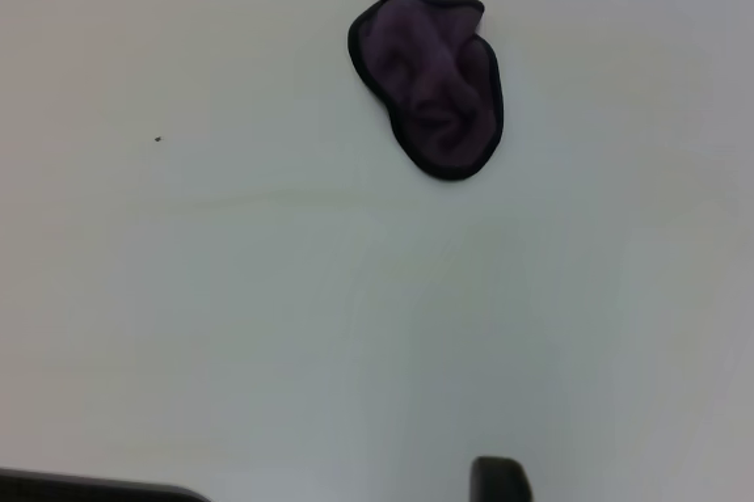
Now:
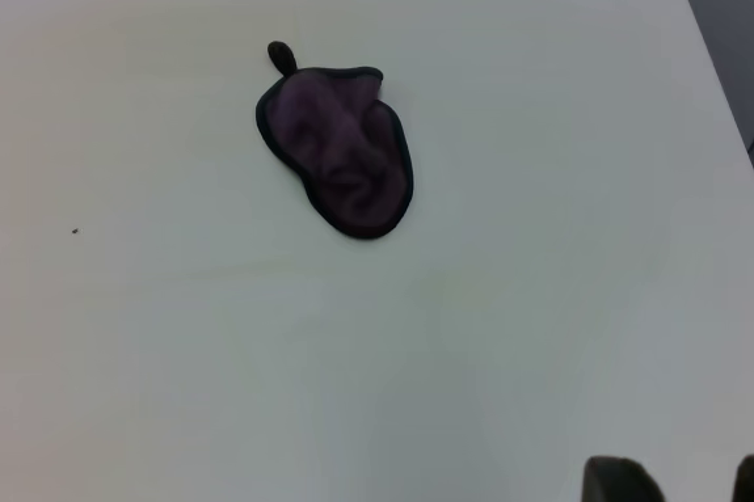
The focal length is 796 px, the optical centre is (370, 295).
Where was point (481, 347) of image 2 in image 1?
[553, 305]
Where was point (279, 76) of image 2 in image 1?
out of view
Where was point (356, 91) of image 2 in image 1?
[454, 22]
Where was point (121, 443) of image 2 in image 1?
[185, 355]
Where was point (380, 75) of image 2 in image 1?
[482, 7]
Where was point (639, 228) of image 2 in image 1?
[736, 199]
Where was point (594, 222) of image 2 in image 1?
[689, 187]
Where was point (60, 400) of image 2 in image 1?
[131, 306]
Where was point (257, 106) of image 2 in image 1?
[350, 28]
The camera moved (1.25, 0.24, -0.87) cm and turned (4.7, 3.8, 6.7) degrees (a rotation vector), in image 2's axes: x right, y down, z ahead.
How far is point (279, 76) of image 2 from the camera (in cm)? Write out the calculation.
Same point in image 1: out of view, so can't triangulate
Depth by eye ≈ 67.2 cm
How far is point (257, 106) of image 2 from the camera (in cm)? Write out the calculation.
Same point in image 1: (350, 28)
Lens distortion: small
With the camera's turn undone = (350, 28) rotated by (-4.7, -3.8, -6.7) degrees = (271, 105)
Parallax in x = 271 − 257 = 14 px
Pixels from centre = 271 − 370 = -99 px
Depth = (focal length × move right − pixels from centre × move ahead) ÷ parallax = (796 × 1.25 − (-99) × (-0.87)) ÷ 14 = (995 − 86.13) ÷ 14 = 908.87 ÷ 14 = 64.9 cm
